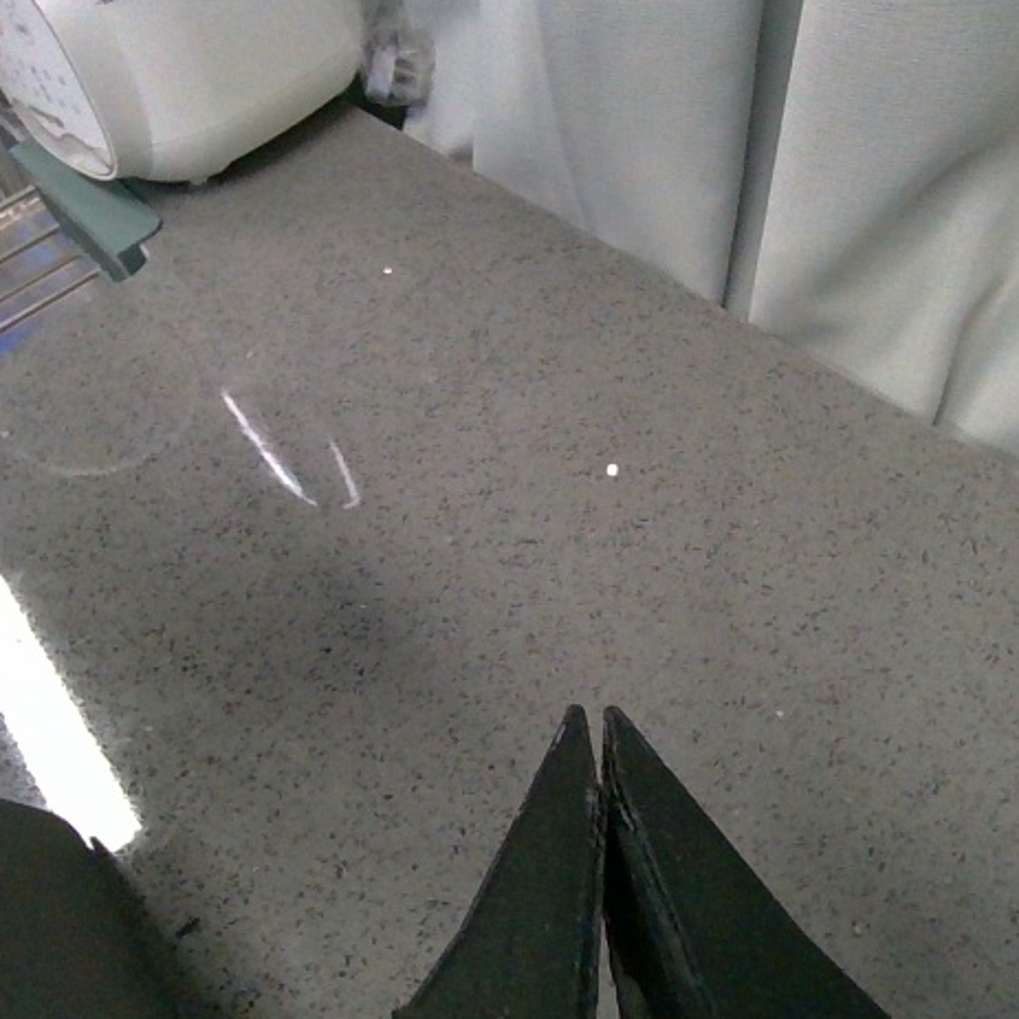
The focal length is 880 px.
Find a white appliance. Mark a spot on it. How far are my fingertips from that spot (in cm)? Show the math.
Where the fingertips would meet: at (570, 729), depth: about 10.0 cm
White appliance: at (172, 69), depth: about 49.5 cm
Forward = object depth - fingertip depth = 49.5 - 10.0 = 39.5 cm
Right of the fingertips: about -19.5 cm
Down from the fingertips: about -28.7 cm
Distance = sqrt(forward^2 + right^2 + down^2) = sqrt(39.5^2 + (-19.5)^2 + (-28.7)^2) = 52.6 cm
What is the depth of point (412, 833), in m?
0.303
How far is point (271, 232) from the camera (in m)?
0.534
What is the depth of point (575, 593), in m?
0.352
